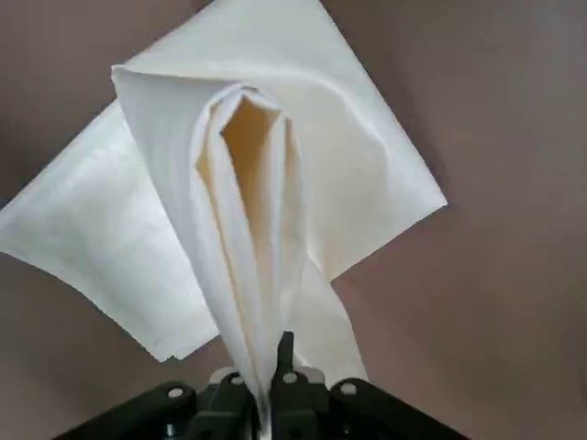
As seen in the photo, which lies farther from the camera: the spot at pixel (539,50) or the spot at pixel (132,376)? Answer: spot at pixel (132,376)
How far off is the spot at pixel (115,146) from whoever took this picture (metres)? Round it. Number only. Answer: 0.31
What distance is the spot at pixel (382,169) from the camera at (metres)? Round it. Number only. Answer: 0.32
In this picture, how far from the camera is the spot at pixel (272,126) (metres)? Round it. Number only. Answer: 0.13
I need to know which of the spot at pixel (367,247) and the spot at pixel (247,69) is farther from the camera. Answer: spot at pixel (367,247)
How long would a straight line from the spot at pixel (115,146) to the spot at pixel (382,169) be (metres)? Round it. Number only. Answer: 0.24
